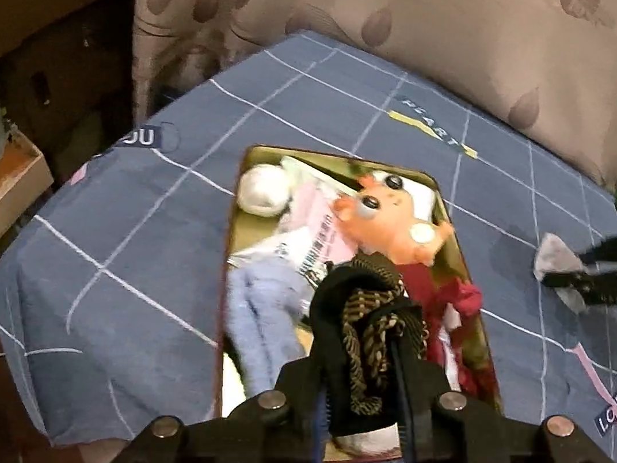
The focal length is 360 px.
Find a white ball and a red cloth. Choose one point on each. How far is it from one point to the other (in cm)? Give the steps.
White ball: at (264, 190), depth ≈ 27.8 cm
Red cloth: at (442, 300), depth ≈ 19.5 cm
Offset across the image ≈ 14.4 cm
Depth offset = 27.8 - 19.5 = 8.3 cm
Distance = √(offset across the image² + depth offset²) = √(14.4² + 8.3²) = 16.6 cm
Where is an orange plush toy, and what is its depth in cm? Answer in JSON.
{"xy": [391, 213], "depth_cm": 25.4}
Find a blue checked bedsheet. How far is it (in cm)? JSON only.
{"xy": [137, 242], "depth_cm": 24.4}
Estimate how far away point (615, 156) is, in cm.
54.0
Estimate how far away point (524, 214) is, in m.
0.43
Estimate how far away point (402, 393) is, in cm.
8.0
